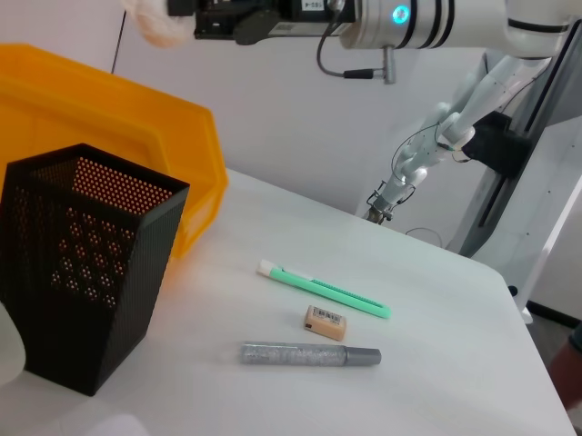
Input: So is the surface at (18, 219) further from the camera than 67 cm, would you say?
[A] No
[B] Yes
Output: [A]
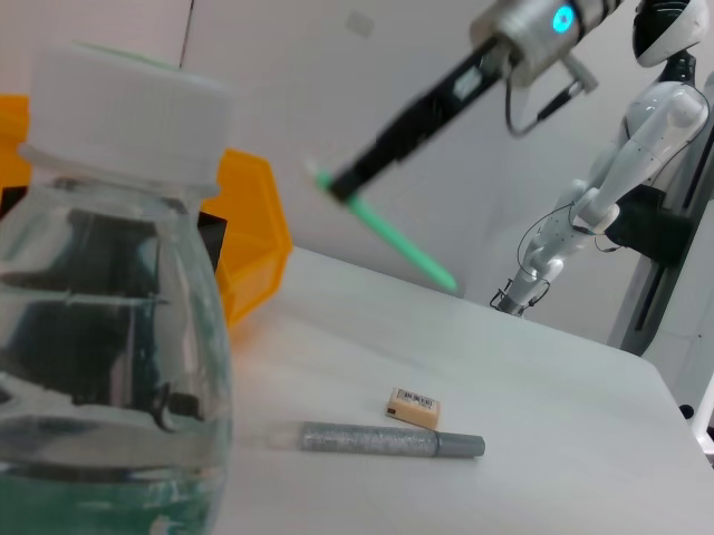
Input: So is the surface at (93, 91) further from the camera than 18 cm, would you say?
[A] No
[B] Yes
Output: [A]
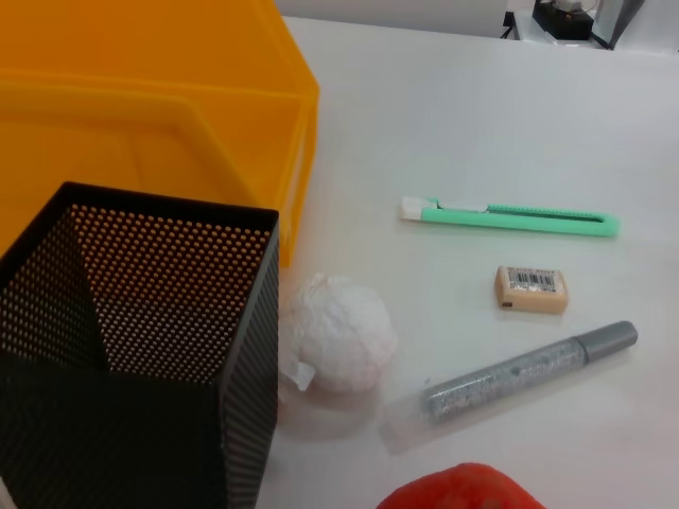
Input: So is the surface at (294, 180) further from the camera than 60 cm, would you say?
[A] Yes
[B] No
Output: [B]
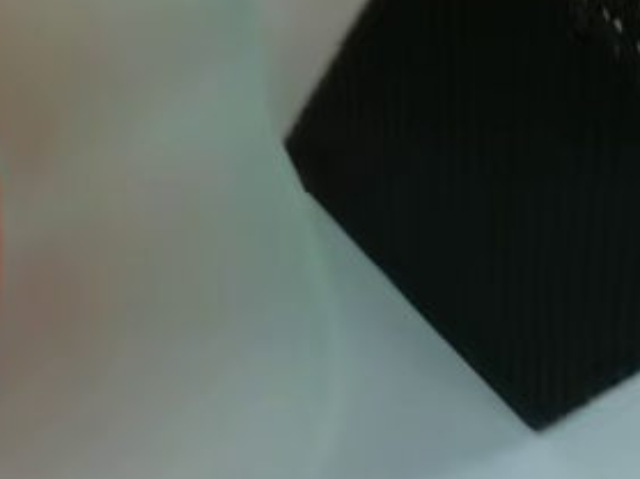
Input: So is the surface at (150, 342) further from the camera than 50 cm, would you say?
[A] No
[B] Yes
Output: [A]
